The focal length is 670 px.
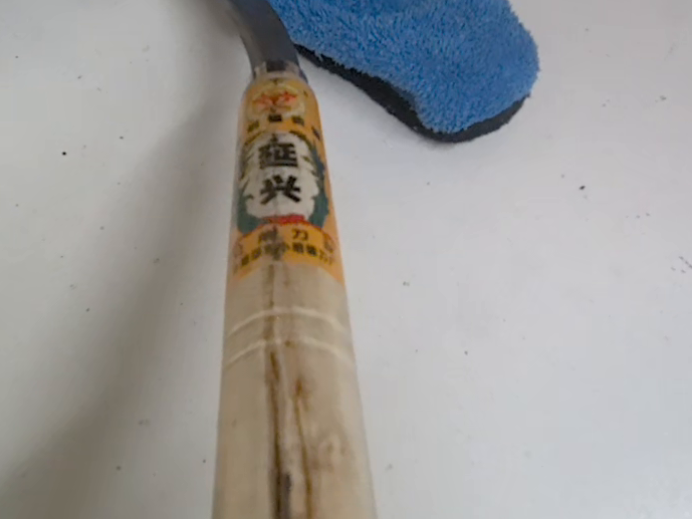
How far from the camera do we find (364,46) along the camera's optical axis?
0.23 m

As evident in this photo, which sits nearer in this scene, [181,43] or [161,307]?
[161,307]

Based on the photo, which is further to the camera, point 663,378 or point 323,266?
point 663,378

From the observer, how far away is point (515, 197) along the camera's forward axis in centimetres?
23.5

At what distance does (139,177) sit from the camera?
0.741 feet

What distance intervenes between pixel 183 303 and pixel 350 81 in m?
0.10

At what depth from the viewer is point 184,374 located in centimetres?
20.3

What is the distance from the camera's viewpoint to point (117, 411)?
0.20m

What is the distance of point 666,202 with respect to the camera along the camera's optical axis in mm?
239

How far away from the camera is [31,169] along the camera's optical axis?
0.734 ft

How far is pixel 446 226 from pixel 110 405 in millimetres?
118

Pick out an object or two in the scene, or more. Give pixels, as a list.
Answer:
- held sickle [282,400]

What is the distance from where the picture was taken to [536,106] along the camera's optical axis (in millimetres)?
249

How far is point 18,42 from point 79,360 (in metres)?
0.12

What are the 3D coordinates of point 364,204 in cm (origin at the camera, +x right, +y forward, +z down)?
(0.5, 22.9, -1.8)

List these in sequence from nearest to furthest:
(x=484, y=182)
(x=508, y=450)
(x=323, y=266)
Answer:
1. (x=323, y=266)
2. (x=508, y=450)
3. (x=484, y=182)

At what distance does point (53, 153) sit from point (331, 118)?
98mm

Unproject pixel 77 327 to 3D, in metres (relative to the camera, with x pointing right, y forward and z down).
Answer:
(-0.084, 0.205, 0.019)
